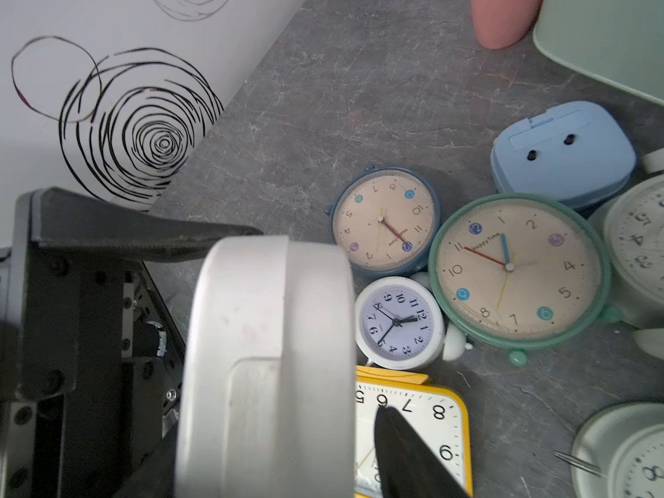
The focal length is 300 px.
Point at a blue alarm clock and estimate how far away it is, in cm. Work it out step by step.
Position in the image: (563, 156)
Endpoints: (543, 113), (580, 208)
Size in the image = √((580 - 543)² + (208 - 113)²) = 102 px
Physical size ≈ 9.2 cm
Depth = focal length · physical size / size in the image = 300 · 9.2 / 102 = 27.1 cm
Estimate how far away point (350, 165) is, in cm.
42.2
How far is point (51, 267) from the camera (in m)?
0.111
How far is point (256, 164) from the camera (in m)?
0.512
